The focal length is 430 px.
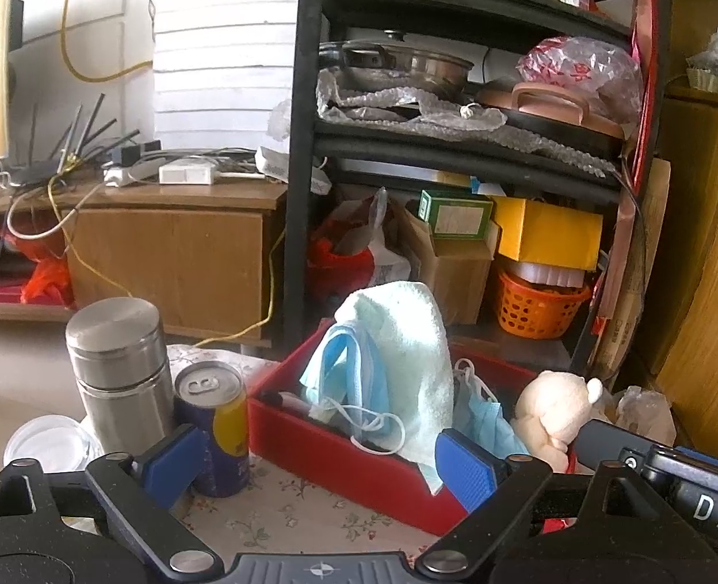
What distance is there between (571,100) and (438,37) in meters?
0.462

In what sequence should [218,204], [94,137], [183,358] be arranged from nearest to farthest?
[183,358] → [218,204] → [94,137]

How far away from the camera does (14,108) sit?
2.737 feet

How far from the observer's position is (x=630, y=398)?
0.634 metres

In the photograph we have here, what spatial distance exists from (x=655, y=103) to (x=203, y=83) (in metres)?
0.912

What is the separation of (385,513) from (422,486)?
2.30 inches

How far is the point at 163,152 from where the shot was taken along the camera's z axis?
79.9cm

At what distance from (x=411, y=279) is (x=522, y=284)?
226mm

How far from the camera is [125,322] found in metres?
0.224

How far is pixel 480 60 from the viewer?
34.31 inches

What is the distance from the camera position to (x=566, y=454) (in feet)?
1.044

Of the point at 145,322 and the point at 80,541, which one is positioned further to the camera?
the point at 145,322

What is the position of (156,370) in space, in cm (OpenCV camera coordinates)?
(-12.0, 4.5, 23.2)

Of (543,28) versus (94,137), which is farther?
(94,137)

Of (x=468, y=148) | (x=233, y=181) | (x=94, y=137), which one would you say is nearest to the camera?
(x=468, y=148)

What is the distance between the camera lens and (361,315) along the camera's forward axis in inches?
15.21

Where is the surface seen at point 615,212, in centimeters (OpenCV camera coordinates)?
(50.6, -16.7, 73.0)

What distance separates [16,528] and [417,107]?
2.096 feet

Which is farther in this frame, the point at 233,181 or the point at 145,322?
the point at 233,181

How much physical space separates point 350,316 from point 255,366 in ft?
0.536

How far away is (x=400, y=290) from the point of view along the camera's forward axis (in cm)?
40.1

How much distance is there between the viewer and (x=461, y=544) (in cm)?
6.4

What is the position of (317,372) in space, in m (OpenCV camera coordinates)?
(-0.032, 0.063, 0.329)
